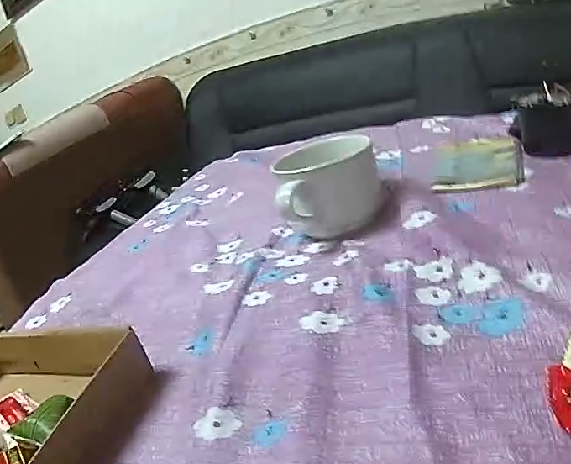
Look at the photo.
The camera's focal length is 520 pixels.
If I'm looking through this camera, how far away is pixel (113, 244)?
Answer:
0.609 meters
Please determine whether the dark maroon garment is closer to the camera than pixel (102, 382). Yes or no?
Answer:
Not in frame
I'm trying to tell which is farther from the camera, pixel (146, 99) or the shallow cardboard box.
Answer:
Pixel (146, 99)
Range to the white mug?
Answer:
0.390 meters
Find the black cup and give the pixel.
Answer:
(548, 123)
